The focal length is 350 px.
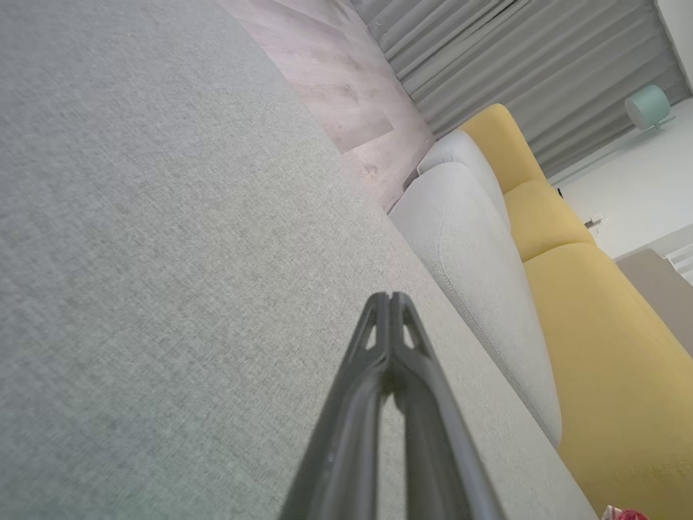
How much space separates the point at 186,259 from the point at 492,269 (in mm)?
728

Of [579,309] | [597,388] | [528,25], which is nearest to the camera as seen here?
[597,388]

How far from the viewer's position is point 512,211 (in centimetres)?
216.7

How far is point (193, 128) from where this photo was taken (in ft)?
0.70

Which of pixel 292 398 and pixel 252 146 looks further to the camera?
pixel 252 146

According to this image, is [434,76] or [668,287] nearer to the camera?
[668,287]

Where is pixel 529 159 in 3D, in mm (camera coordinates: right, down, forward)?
(1357, -749, 2513)

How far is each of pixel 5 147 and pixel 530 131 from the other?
3.75 m

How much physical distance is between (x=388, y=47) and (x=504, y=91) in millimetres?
1144

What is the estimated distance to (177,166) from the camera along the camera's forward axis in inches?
7.46

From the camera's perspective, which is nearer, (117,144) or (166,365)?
(166,365)

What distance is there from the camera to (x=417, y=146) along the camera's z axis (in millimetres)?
2526

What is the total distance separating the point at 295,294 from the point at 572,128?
12.296ft

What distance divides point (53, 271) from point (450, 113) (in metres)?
3.66

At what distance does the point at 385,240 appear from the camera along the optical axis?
0.35 m

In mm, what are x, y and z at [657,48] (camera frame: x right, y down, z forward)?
(2569, -1768, 2620)

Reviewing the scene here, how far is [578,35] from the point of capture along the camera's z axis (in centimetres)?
276.9

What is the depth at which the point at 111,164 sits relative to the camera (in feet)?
0.53

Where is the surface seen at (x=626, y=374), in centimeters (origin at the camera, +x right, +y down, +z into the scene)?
(69.5, 28.5, 78.4)

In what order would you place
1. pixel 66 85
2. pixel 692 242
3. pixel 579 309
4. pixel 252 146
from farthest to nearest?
pixel 692 242
pixel 579 309
pixel 252 146
pixel 66 85

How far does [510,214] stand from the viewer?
2151 mm

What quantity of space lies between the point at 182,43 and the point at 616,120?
383.0 centimetres

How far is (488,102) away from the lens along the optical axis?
10.471ft
